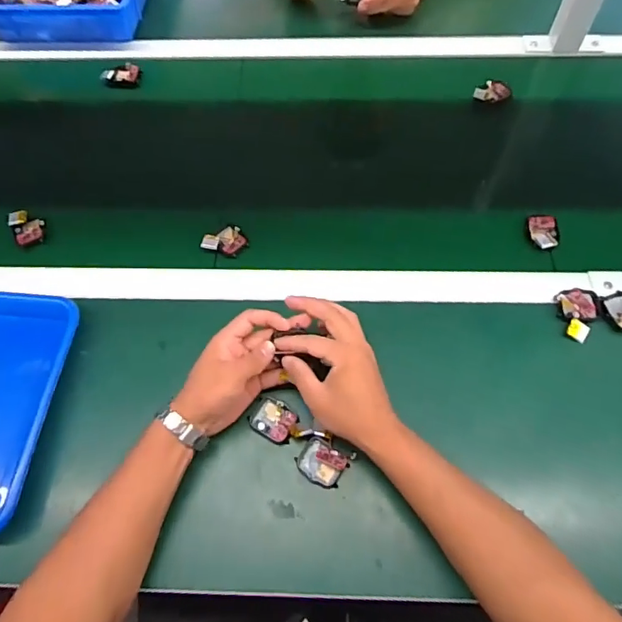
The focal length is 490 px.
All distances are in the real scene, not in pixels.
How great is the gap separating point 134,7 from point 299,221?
1.500 feet

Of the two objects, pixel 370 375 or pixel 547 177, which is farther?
pixel 547 177

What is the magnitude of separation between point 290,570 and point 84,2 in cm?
86.1

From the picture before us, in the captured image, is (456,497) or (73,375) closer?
(456,497)

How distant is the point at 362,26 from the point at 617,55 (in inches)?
15.58

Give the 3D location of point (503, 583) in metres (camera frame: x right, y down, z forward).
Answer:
(0.146, 0.207, 0.372)

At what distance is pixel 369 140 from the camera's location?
2.831 ft

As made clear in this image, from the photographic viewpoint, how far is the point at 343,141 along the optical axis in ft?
2.825

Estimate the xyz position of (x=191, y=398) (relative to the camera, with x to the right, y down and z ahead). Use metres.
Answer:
(-0.110, 0.080, 0.452)

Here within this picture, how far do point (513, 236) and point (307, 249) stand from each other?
25.0 centimetres

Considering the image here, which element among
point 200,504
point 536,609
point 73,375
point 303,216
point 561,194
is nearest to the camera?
point 536,609

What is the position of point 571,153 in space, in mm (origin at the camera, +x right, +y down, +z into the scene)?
(437, -263, 822)

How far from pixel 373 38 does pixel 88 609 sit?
0.852 metres

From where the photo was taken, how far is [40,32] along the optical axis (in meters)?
0.780

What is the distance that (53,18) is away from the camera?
774 mm

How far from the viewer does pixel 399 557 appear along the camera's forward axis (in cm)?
44.4

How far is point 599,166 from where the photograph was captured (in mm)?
797

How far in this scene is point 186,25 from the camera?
849 mm

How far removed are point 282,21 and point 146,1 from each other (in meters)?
0.236

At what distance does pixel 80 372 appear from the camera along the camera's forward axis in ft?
1.743

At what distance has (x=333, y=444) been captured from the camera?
1.585ft

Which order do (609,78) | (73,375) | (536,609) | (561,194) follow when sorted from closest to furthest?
(536,609) → (73,375) → (609,78) → (561,194)

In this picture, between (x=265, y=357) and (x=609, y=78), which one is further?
(x=609, y=78)
